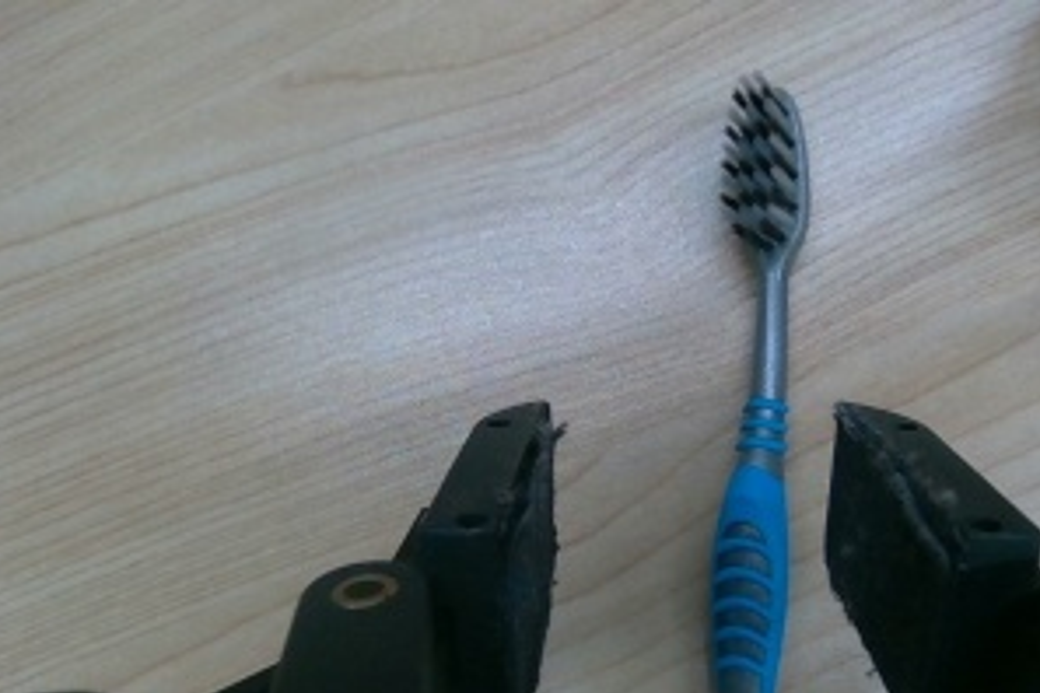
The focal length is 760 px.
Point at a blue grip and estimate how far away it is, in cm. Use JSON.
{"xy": [751, 547], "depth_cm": 12.4}
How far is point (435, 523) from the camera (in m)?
0.07
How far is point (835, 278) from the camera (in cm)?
13.9
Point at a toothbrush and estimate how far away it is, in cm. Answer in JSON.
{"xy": [765, 190], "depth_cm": 12.7}
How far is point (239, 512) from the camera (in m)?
0.14
